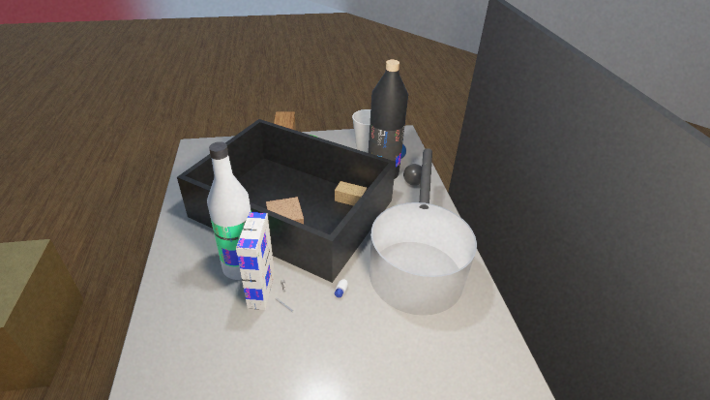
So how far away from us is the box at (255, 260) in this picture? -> about 75.4 cm
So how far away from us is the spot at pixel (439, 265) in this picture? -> about 94.5 cm
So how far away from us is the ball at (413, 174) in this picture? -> about 112.2 cm
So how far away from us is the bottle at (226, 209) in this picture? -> about 77.9 cm
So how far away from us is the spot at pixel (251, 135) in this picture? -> about 113.7 cm
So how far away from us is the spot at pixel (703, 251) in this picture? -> about 64.7 cm
